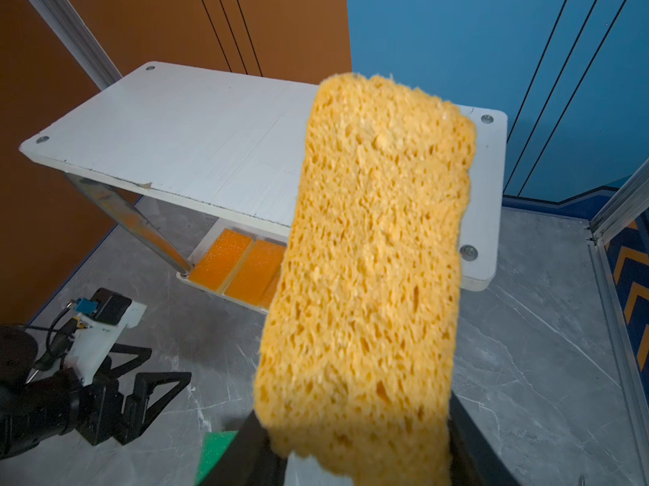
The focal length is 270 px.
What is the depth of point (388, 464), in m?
0.068
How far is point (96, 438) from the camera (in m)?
0.294
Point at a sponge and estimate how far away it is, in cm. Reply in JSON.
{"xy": [354, 375], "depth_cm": 7.1}
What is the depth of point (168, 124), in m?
0.309
